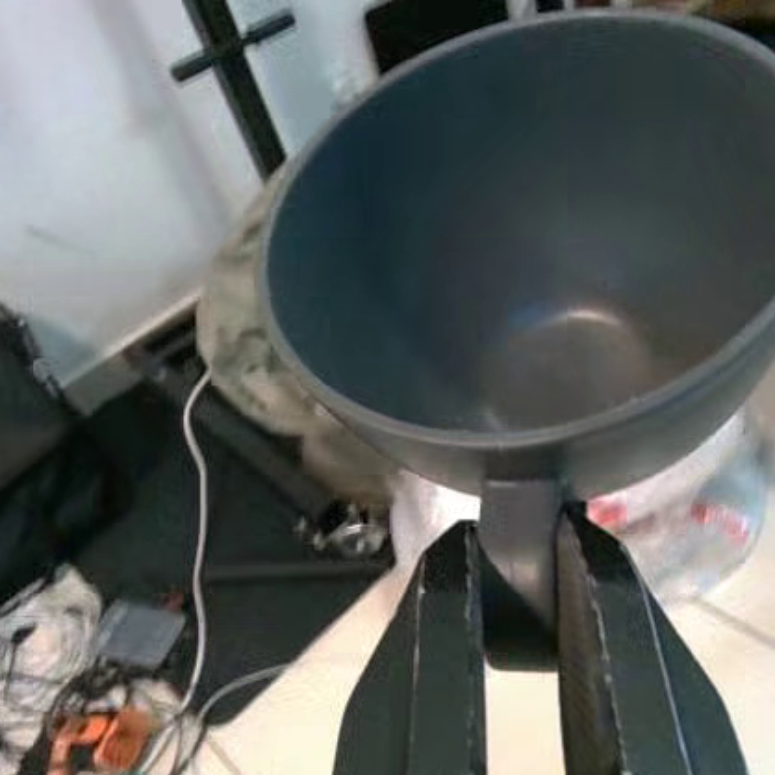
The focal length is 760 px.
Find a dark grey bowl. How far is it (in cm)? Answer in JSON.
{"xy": [542, 258], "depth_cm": 16.6}
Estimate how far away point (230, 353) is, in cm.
91.9
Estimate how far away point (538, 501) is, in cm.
10.0
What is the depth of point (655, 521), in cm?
93.2
